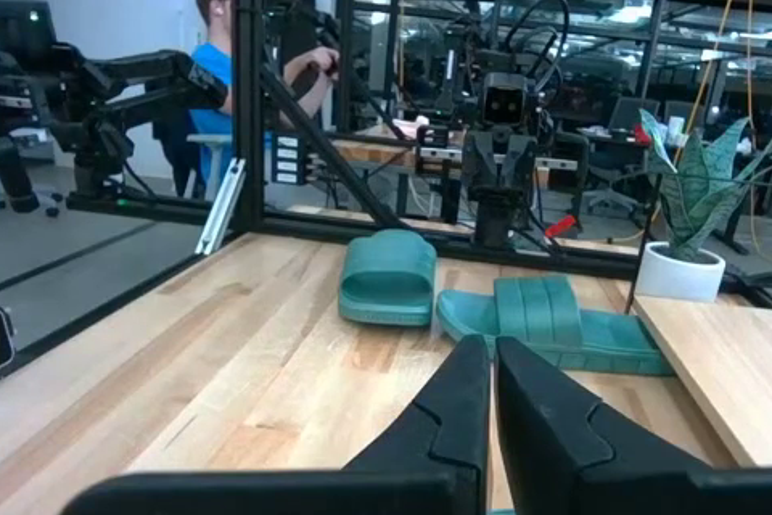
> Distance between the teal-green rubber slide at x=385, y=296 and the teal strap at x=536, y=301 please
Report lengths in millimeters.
153
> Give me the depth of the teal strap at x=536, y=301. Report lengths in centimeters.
49.8
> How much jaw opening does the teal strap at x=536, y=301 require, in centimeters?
7.5
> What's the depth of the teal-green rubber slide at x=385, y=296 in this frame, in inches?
21.1
